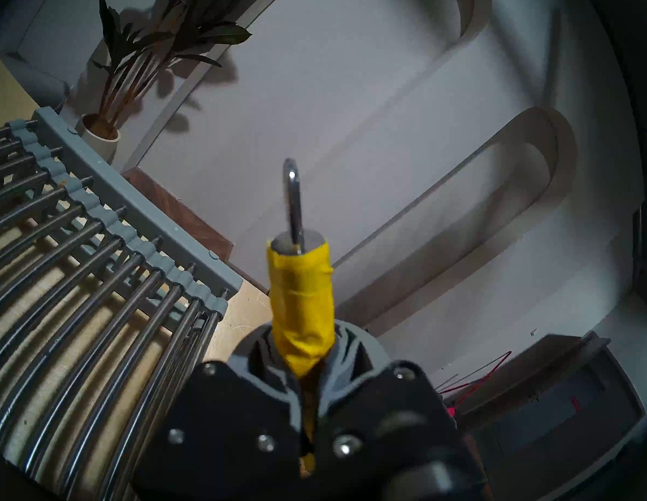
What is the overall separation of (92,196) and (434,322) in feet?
7.436

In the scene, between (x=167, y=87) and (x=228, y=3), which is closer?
(x=228, y=3)

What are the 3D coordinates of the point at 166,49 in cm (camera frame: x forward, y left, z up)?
(98.3, 70.3, 90.4)

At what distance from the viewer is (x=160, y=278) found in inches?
6.59

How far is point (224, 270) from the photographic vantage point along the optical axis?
213 millimetres

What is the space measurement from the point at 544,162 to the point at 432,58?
3.729 ft

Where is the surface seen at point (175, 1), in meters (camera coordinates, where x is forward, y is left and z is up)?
(0.824, 0.603, 1.024)

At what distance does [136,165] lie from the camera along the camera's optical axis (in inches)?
56.81

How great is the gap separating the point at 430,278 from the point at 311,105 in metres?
1.545

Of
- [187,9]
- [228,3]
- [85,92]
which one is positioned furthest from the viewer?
[85,92]

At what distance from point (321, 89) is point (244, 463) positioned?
1591 millimetres

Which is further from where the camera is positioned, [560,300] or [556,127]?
[560,300]

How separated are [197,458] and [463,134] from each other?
1.668 metres

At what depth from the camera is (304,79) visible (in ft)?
4.329

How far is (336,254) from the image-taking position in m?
1.683

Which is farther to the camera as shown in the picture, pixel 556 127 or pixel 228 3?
pixel 556 127

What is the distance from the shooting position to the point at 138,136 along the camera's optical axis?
3.957 ft

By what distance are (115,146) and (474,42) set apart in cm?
188.1

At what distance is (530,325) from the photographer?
2.614m

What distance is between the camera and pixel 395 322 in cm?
207.5

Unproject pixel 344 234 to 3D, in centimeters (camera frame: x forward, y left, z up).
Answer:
(161.4, -13.2, 9.9)

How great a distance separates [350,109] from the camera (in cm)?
141.6

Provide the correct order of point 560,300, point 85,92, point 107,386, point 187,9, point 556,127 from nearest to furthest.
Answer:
point 107,386 < point 187,9 < point 85,92 < point 556,127 < point 560,300
